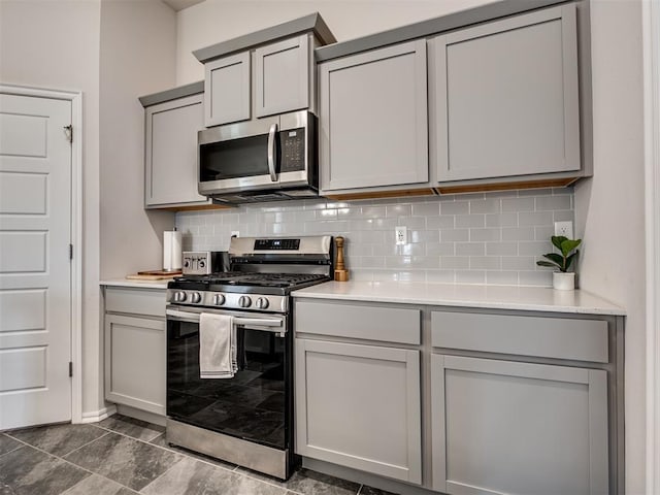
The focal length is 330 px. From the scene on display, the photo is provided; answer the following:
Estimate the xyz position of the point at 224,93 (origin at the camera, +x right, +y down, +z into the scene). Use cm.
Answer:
(-67, -97, 212)

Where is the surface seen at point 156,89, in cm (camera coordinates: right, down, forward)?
(-140, -128, 270)

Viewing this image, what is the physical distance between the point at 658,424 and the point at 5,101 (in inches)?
138

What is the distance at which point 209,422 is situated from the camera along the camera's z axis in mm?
1819

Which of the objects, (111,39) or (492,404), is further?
(111,39)

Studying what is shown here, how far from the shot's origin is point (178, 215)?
2824mm

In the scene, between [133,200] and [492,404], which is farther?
[133,200]

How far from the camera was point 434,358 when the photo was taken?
1.40 metres

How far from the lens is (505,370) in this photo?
50.4 inches

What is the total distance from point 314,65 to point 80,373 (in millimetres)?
2463

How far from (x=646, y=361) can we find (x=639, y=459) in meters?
0.34

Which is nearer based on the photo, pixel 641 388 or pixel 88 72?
pixel 641 388

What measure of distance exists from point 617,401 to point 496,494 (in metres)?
0.58

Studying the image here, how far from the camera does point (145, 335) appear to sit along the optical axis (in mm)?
2121

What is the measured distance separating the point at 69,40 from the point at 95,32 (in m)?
0.17

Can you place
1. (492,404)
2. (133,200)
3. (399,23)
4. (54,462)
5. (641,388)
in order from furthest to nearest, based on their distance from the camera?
(133,200) > (399,23) > (54,462) > (492,404) > (641,388)

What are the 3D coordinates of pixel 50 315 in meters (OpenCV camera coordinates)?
(-1.83, 0.44, 2.18)

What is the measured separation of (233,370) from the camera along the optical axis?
5.60ft

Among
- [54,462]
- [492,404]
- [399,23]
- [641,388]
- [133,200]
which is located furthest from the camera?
[133,200]

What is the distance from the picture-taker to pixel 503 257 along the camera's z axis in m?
1.85

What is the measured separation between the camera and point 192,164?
7.93 ft

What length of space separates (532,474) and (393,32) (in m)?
2.07

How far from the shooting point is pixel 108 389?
2.25m
